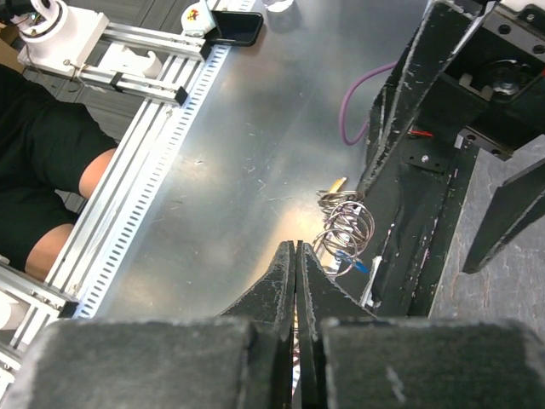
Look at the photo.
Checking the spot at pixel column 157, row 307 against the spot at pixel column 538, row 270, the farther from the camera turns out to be the spot at pixel column 157, row 307.
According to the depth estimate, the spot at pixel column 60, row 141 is thirty-two inches from the camera.
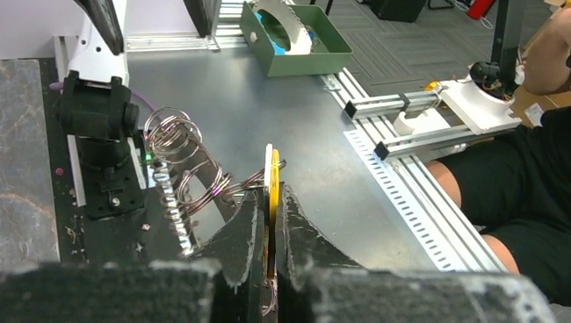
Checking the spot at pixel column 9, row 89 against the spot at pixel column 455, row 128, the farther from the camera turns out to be the spot at pixel column 455, row 128.
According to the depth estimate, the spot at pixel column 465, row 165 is thirty-three inches from the camera.
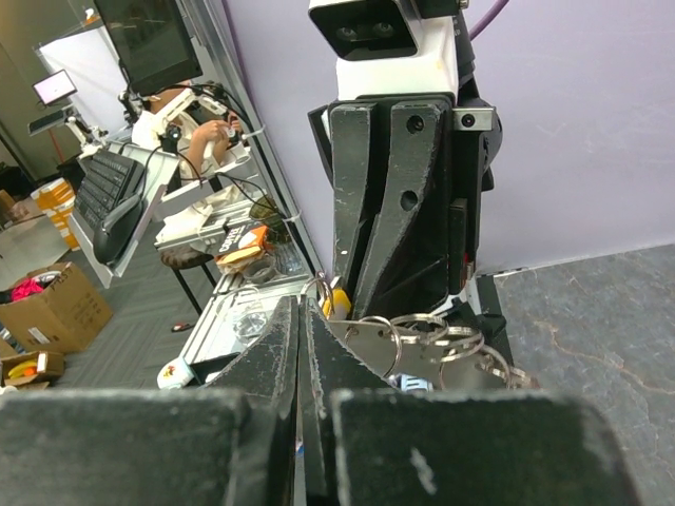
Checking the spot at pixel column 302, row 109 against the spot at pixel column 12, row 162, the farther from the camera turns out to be the spot at pixel column 12, row 162.
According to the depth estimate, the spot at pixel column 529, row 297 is twenty-nine inches from the camera.
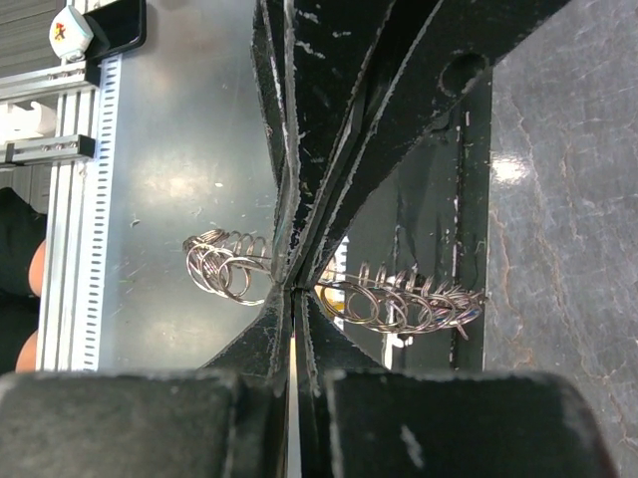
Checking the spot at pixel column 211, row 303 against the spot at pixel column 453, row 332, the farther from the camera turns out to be the spot at pixel column 211, row 303.
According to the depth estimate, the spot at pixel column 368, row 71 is three inches from the camera.
